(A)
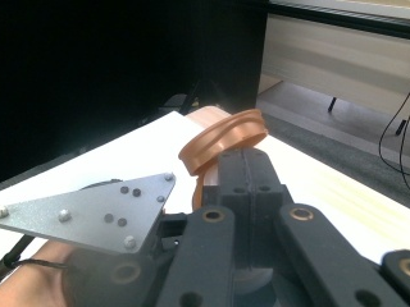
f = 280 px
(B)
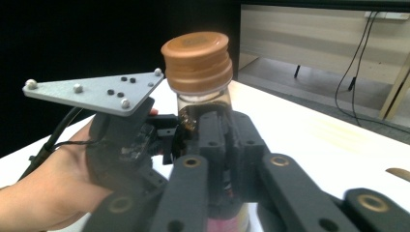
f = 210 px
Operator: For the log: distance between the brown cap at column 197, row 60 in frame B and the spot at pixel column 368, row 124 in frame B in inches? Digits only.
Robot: 64
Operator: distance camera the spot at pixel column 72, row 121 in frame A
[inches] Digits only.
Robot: 39
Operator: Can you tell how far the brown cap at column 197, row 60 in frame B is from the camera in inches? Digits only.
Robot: 4
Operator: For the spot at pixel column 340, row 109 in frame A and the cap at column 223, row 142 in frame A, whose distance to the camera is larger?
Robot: spot at pixel column 340, row 109 in frame A
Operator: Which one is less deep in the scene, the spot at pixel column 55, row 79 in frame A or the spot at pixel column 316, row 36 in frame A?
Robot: spot at pixel column 55, row 79 in frame A
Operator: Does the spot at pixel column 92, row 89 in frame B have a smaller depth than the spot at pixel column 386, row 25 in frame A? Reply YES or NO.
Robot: YES
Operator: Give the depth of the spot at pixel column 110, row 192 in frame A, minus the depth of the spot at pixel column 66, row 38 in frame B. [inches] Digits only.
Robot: -25
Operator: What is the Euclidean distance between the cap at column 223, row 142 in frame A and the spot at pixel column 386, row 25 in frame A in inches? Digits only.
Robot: 38
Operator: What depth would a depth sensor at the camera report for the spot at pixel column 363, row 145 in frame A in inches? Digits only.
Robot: 61
